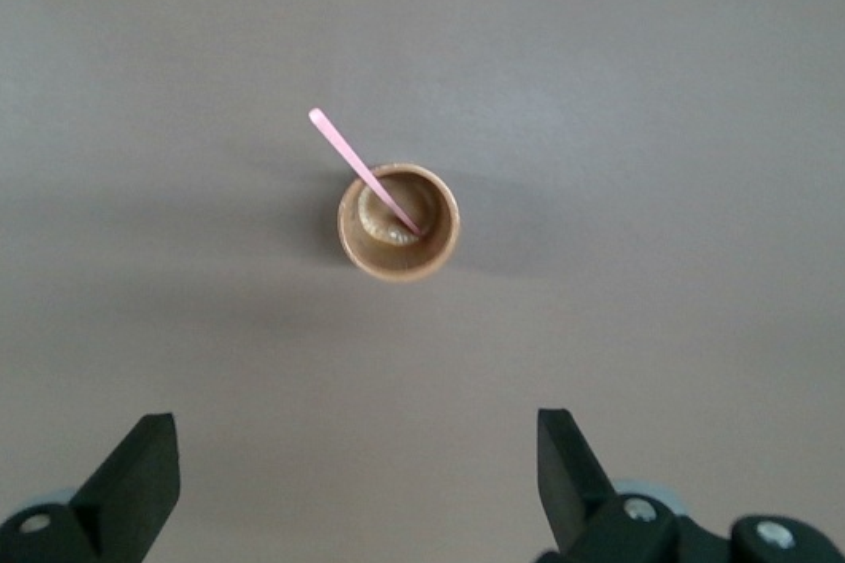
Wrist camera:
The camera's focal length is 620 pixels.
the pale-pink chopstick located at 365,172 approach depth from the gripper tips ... 25.7 cm
